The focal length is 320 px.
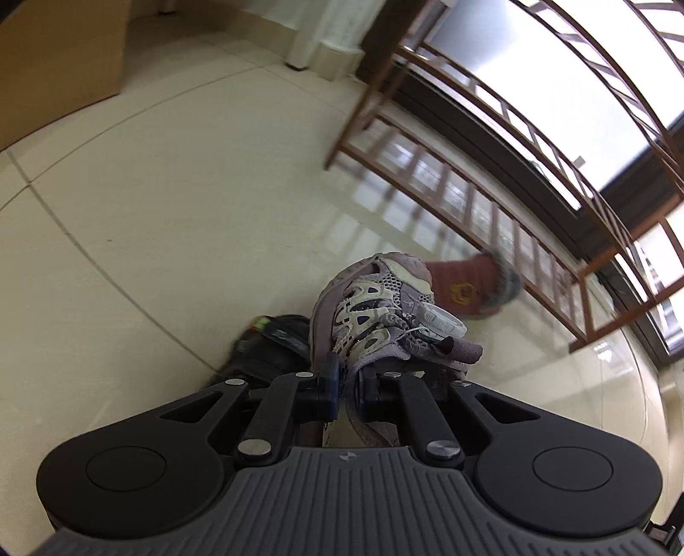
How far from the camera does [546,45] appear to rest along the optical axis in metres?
0.56

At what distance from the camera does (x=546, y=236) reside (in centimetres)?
85.7

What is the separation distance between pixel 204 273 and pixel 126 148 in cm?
26.5

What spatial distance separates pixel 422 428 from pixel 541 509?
3.4 centimetres

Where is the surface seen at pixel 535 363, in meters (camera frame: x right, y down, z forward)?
(0.356, 0.159, 0.537)

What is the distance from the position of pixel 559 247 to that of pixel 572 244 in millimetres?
77

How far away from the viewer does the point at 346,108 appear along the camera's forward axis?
0.69m

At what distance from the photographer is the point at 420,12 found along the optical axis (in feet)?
0.98

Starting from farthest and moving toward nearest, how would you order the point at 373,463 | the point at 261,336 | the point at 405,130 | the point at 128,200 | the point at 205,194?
the point at 405,130, the point at 205,194, the point at 128,200, the point at 261,336, the point at 373,463

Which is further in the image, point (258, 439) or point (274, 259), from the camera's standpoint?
point (274, 259)

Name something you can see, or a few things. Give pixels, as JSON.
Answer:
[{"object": "grey mesh sneaker", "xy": [376, 312]}]

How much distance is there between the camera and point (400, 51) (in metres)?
0.35

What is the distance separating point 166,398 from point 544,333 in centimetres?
68.2

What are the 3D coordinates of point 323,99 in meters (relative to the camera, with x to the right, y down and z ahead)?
(-0.067, -0.429, 0.672)

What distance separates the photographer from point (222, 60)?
1.987ft

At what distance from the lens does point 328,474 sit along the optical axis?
2.07 inches

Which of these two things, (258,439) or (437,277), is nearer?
(258,439)

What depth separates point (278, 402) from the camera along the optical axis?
3.17 inches
